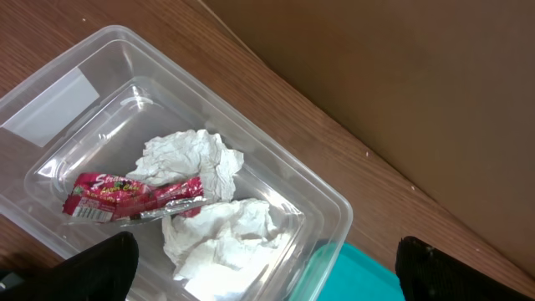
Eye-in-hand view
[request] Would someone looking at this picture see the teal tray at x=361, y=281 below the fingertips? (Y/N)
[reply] Y
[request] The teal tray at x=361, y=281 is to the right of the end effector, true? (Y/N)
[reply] Y
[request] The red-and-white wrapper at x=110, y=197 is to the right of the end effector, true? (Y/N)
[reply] N
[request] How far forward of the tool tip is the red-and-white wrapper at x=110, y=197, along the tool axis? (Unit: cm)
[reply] approx. 16.6 cm
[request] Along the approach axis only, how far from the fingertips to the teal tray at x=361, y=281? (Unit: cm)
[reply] approx. 18.5 cm
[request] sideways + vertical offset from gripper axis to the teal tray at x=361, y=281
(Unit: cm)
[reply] right 12.8 cm, down 25.3 cm
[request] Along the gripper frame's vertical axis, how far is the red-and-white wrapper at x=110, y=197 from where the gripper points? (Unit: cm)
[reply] down 9.9 cm
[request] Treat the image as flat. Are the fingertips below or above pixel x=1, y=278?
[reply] above
